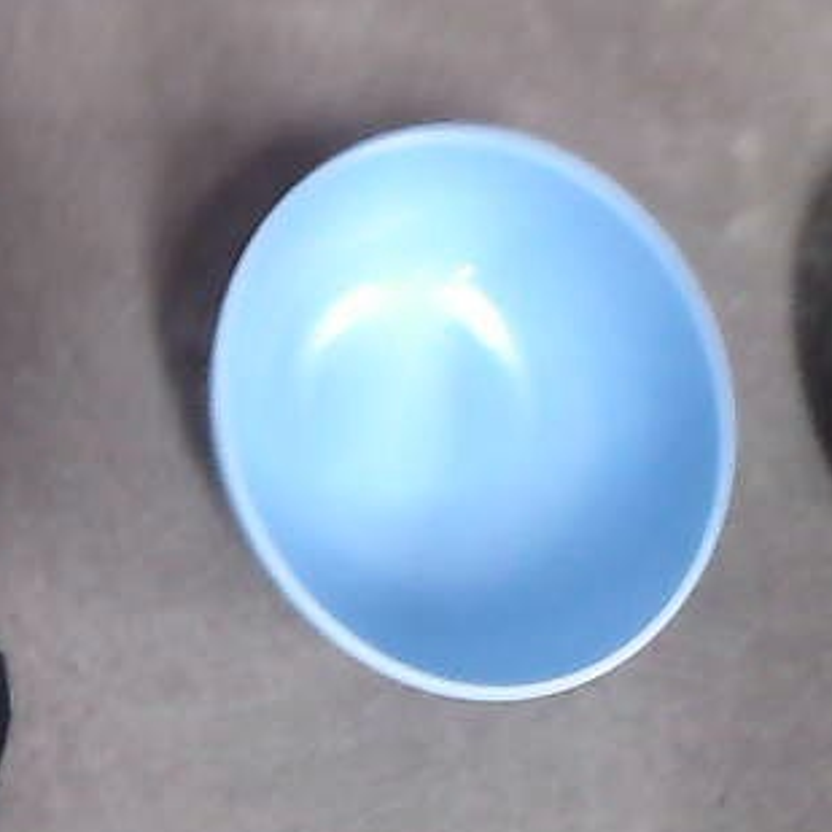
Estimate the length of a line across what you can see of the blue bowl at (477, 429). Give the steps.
Actual size ≈ 14.0 cm
Edge pixels: (272, 212), (674, 613)
Size in pixels = √((674 − 272)² + (613 − 212)²) = 568 px
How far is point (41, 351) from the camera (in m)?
0.298
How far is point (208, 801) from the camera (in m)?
0.295
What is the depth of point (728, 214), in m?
0.404
